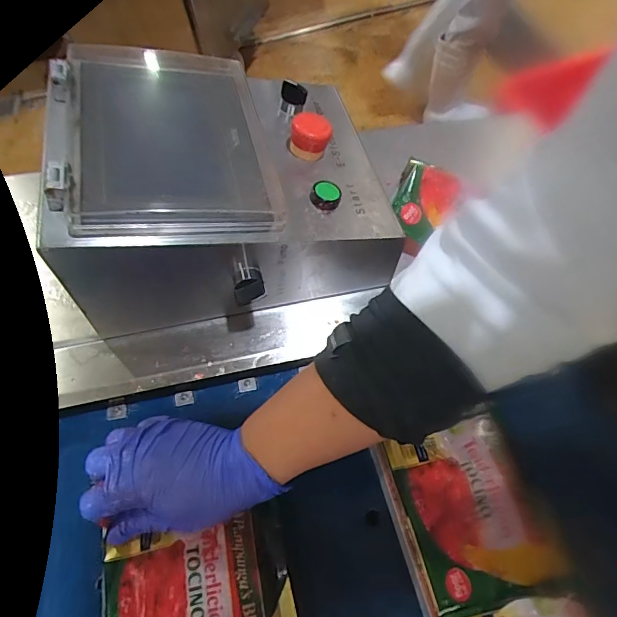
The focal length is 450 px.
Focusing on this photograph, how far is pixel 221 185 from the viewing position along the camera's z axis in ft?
1.307

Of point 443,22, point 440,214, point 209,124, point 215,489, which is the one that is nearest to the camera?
point 215,489

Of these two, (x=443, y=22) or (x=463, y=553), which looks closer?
(x=463, y=553)

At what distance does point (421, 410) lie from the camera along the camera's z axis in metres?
0.297

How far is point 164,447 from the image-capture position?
33.8 centimetres

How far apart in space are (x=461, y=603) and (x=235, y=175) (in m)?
0.384

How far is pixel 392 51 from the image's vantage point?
2.164 meters

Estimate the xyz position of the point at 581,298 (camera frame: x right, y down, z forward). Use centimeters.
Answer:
(16.1, -0.6, 26.3)

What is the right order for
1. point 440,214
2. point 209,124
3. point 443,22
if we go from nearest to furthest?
1. point 209,124
2. point 440,214
3. point 443,22

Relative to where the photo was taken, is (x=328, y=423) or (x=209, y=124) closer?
(x=328, y=423)

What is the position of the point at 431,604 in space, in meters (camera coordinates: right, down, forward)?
(0.094, 0.227, 0.344)

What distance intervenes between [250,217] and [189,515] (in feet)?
0.748

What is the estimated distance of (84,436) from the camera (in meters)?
0.415

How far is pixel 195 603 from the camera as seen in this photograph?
12.63 inches

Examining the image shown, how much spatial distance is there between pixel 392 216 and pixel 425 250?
0.393 ft

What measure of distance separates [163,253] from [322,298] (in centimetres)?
17.8

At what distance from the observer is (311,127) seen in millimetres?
421

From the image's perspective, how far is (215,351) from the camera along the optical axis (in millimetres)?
431

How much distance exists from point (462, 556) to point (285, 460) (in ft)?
0.566

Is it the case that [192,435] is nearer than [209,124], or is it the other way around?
[192,435]

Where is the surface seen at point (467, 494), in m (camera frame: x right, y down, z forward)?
(0.136, 0.159, 0.383)

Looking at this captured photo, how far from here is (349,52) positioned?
80.41 inches

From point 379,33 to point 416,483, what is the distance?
2.282m
